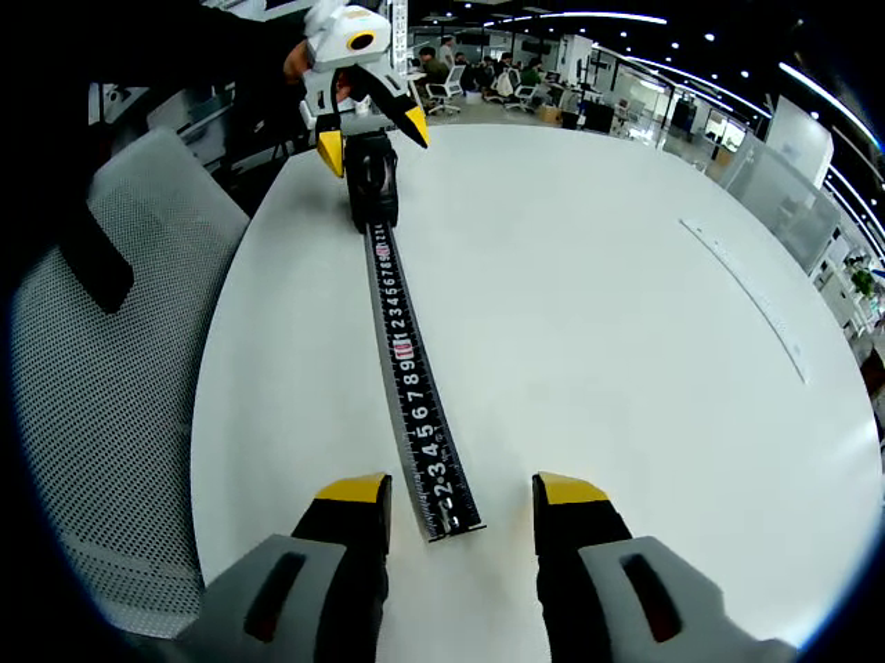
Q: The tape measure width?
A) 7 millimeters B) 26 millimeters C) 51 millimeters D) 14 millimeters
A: B) 26 millimeters
